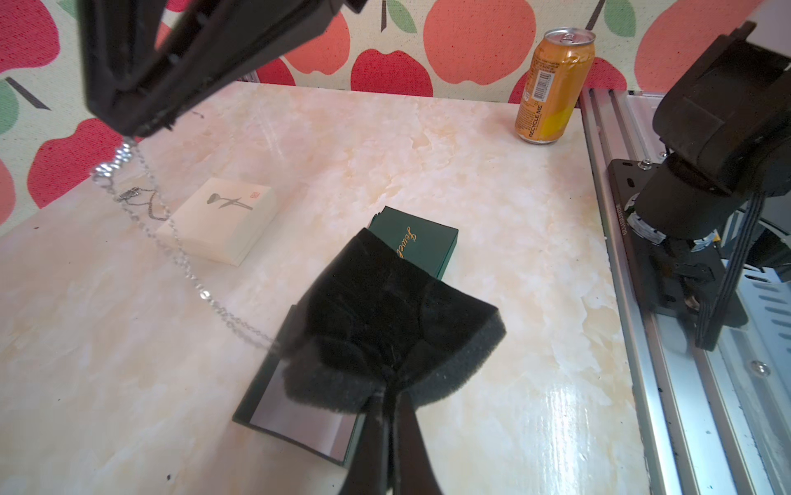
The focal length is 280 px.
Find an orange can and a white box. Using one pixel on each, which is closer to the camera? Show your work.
Orange can: pixel (554, 86), depth ≈ 33.0 cm
White box: pixel (218, 214), depth ≈ 29.5 cm
Comparison: 29.5 < 33.0
Answer: white box
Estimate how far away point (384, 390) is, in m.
0.086
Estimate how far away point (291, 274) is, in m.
0.285
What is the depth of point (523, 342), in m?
0.226
